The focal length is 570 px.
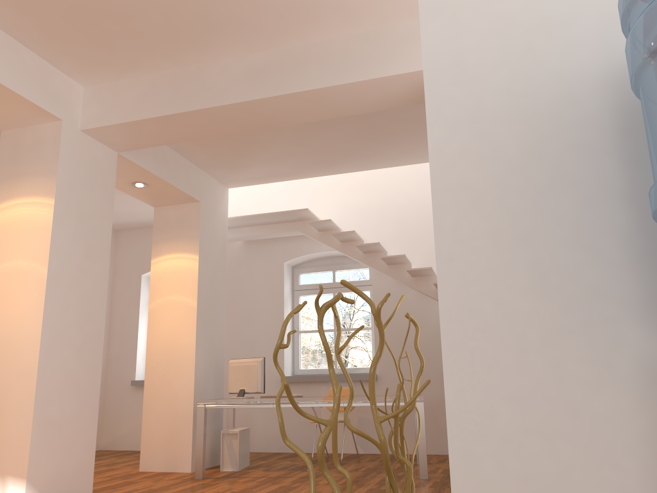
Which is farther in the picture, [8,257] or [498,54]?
[8,257]

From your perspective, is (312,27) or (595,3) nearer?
(595,3)

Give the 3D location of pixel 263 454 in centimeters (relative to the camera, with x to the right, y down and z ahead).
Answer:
(-86, 276, 755)

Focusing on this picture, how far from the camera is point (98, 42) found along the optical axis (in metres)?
4.27

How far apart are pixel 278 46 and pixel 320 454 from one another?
3.72 metres

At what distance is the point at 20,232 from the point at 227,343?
4199mm

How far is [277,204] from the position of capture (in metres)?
8.55

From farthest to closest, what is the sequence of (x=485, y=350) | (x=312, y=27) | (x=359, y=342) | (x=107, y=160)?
(x=359, y=342), (x=107, y=160), (x=312, y=27), (x=485, y=350)

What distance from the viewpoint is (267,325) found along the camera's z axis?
26.8ft

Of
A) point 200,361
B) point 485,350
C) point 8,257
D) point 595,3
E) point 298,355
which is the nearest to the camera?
point 485,350

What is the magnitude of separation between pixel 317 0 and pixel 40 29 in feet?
6.64

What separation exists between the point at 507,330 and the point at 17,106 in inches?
176

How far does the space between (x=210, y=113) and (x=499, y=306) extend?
152 inches

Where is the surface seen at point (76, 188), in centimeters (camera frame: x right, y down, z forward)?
(-208, -48, 471)

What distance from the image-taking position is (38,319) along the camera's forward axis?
4249 millimetres

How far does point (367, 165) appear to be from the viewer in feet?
22.2

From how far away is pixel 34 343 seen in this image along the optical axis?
166 inches

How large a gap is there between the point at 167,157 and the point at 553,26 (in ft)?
17.6

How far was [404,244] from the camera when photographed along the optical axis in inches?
309

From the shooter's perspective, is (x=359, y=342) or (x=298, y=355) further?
(x=359, y=342)

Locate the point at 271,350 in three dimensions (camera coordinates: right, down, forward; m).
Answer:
(-0.80, 1.47, 8.06)

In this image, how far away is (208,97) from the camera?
449cm

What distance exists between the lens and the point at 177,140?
505 cm
